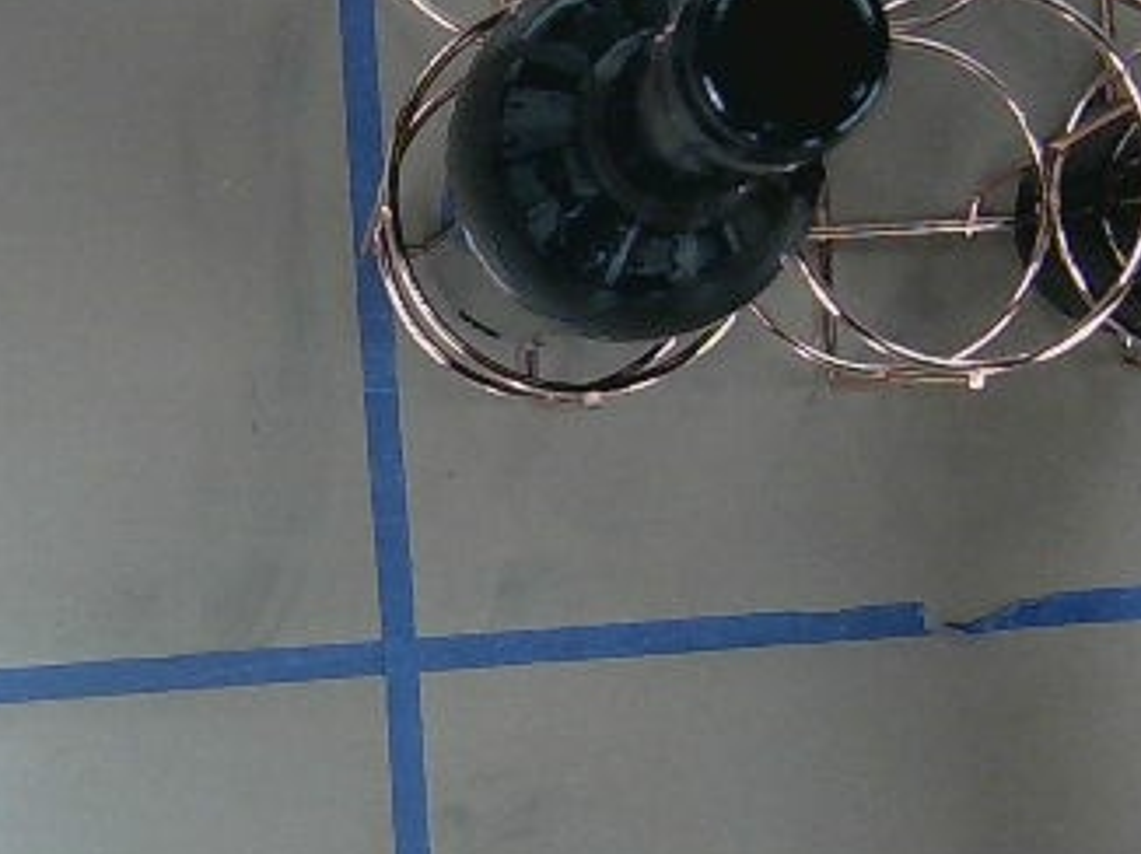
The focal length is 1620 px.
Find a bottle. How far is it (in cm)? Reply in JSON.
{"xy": [635, 169], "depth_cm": 26.6}
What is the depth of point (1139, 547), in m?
0.476
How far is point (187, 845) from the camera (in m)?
0.463
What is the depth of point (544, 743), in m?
0.468
